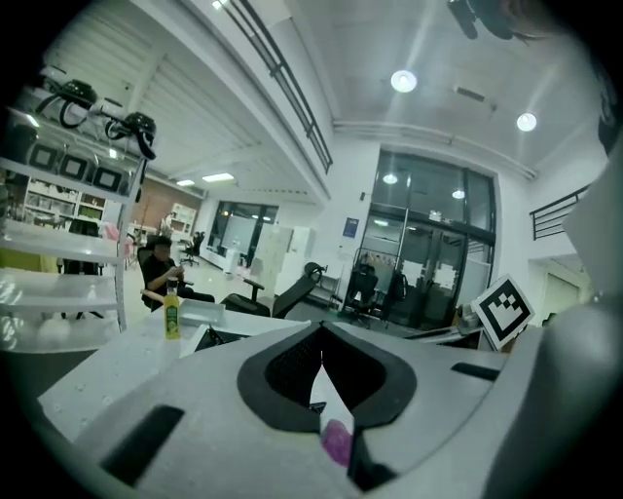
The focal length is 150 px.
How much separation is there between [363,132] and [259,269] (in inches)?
179.41

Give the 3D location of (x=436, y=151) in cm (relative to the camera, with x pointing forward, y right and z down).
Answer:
(280.2, 311.5, -259.2)

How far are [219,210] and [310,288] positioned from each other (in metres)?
5.570

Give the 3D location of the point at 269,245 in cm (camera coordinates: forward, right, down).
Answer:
(351.5, -119.1, -12.6)

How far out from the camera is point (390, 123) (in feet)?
9.271

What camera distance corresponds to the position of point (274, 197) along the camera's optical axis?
4.157 m

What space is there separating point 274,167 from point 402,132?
3.366m

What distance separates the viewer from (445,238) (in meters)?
2.890

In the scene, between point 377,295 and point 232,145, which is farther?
point 377,295

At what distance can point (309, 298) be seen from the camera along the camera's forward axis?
3289 millimetres

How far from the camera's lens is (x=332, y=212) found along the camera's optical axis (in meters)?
3.554

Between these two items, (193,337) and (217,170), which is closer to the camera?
(193,337)

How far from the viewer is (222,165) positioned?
288.9 centimetres

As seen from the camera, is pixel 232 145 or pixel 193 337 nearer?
pixel 193 337

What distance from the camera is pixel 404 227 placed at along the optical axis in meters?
3.194

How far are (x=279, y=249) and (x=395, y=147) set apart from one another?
4127 mm

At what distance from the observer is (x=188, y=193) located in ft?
13.809

